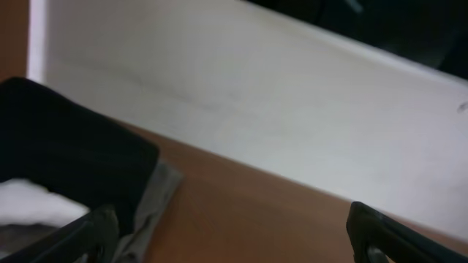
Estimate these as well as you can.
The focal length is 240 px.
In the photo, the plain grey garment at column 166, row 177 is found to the left of the gripper.
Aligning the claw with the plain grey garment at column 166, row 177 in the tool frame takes 11.7 cm to the left and 17.8 cm down.
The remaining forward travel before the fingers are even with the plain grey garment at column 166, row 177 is 25.9 cm.
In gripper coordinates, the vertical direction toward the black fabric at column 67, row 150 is down.
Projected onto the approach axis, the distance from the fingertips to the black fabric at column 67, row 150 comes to 17.9 cm.
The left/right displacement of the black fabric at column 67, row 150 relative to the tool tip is 20.6 cm to the left.
